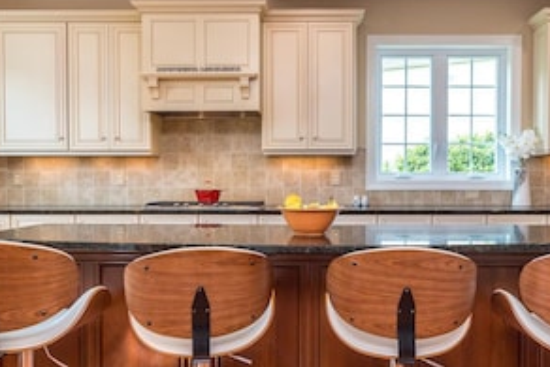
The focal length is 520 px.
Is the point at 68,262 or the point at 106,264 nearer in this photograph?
the point at 68,262

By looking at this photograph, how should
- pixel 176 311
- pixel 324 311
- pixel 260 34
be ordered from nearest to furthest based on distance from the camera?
pixel 176 311, pixel 324 311, pixel 260 34

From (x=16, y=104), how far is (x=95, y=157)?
0.76 metres

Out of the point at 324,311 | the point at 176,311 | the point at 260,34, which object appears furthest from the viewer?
the point at 260,34

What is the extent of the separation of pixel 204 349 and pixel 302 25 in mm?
3268

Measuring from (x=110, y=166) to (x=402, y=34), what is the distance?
293cm

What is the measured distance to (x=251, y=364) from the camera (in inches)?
85.2

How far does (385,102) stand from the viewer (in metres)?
4.73

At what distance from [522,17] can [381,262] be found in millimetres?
3917

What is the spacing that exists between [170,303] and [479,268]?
1.26 metres

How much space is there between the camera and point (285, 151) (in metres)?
4.43

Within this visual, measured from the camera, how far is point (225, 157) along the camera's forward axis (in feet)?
15.6

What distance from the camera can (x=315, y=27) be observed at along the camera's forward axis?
431cm

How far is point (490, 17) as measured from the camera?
4.58m

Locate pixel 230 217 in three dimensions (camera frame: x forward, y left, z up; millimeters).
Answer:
(4142, 338, -271)

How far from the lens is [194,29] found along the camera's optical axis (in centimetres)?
426

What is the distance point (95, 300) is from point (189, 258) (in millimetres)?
492

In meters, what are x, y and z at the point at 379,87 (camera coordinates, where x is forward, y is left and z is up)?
(4.72, -0.98, 0.89)

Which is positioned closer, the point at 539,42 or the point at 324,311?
the point at 324,311

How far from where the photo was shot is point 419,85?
4.72 metres

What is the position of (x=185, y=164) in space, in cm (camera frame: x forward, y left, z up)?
(478, 80, 17)

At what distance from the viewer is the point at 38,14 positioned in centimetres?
446

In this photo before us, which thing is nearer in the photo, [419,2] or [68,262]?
[68,262]
